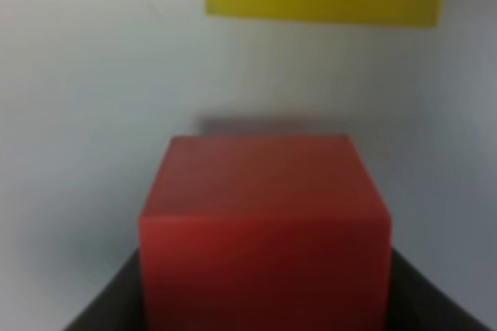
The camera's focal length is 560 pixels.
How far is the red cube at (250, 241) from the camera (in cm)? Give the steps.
True size ~ 4.3 cm
Edge pixels: (140, 241), (389, 241)
Size in pixels = 389 - 140 = 249 px
Depth = focal length * true size / size in pixels = 560 * 4.3 / 249 = 9.7 cm
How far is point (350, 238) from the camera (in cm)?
9.7
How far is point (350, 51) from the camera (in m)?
0.132
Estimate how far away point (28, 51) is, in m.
0.127
